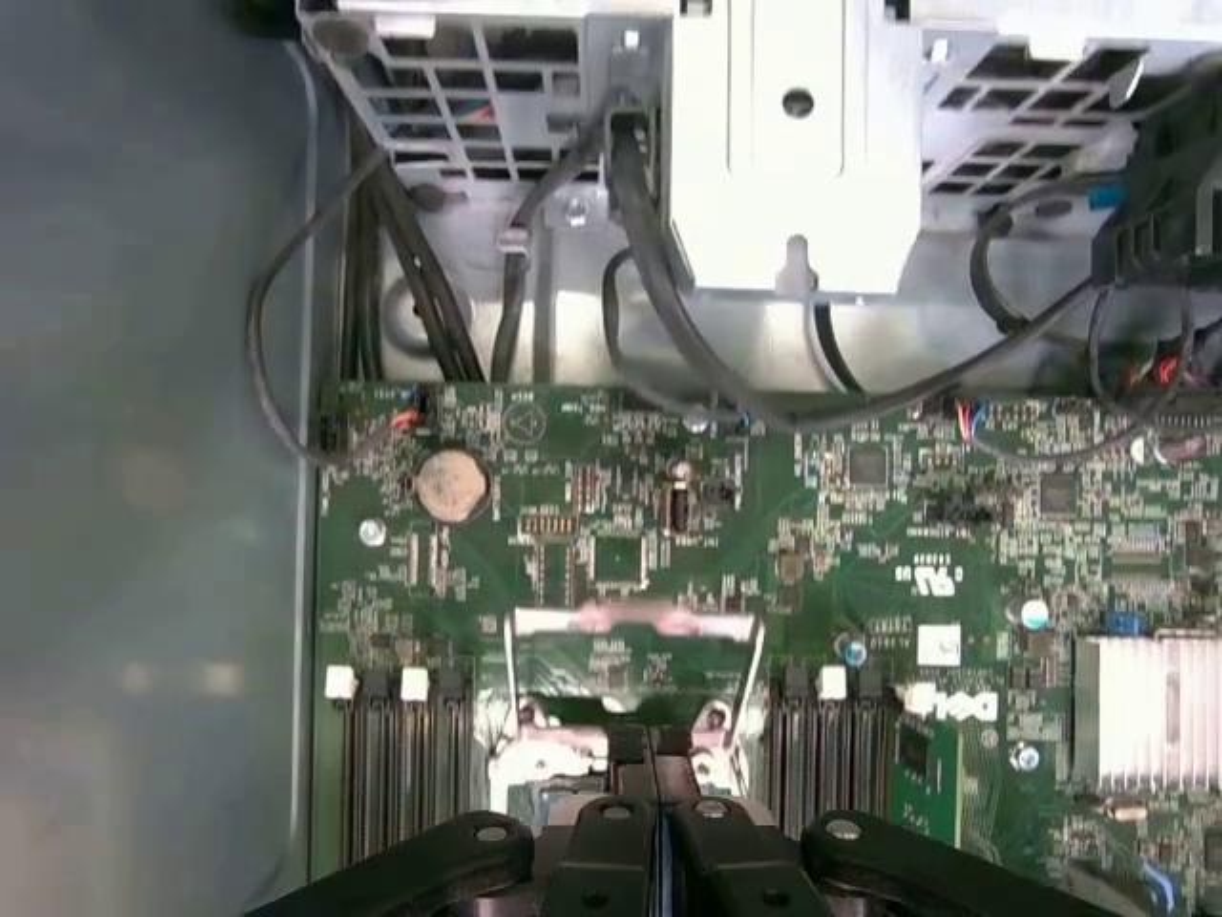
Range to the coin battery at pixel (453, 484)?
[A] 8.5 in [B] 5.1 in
[A] 8.5 in
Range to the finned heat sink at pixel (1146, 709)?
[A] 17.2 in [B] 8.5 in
[B] 8.5 in
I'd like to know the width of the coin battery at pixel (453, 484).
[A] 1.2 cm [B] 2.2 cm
[B] 2.2 cm
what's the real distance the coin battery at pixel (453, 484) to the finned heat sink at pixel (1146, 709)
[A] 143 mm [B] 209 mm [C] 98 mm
[B] 209 mm
